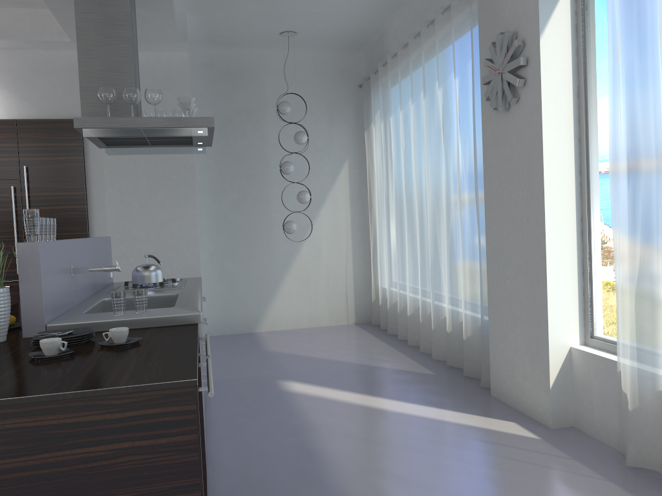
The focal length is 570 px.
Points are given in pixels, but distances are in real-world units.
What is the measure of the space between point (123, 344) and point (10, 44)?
460cm

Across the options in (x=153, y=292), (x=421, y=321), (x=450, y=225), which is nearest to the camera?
(x=153, y=292)

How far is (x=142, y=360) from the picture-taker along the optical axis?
6.89 feet

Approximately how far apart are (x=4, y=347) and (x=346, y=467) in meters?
1.79

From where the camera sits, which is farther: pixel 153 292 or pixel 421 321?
pixel 421 321

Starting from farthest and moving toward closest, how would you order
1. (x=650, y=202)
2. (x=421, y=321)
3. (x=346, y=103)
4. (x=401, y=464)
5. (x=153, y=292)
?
1. (x=346, y=103)
2. (x=421, y=321)
3. (x=153, y=292)
4. (x=401, y=464)
5. (x=650, y=202)

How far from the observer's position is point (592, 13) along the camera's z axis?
3366 millimetres

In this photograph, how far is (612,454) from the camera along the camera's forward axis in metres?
3.12

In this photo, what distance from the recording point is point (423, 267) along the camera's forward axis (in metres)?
5.58

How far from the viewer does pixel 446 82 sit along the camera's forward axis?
4.87m

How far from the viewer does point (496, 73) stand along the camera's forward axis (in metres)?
3.81

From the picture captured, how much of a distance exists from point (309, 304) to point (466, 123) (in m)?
3.53

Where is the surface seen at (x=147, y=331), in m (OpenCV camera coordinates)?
(-0.87, 0.39, 2.70)

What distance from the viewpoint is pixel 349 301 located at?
294 inches

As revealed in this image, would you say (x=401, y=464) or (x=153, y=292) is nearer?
(x=401, y=464)

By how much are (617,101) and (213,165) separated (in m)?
5.00

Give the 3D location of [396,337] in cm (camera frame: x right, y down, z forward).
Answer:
(74, 101, 649)

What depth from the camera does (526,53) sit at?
3.56 m

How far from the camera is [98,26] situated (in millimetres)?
4053

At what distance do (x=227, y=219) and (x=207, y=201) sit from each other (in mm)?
327

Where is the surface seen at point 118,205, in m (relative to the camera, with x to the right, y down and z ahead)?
(-2.21, -0.45, 5.97)

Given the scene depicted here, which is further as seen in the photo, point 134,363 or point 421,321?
point 421,321

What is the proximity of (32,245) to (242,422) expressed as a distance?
189 cm
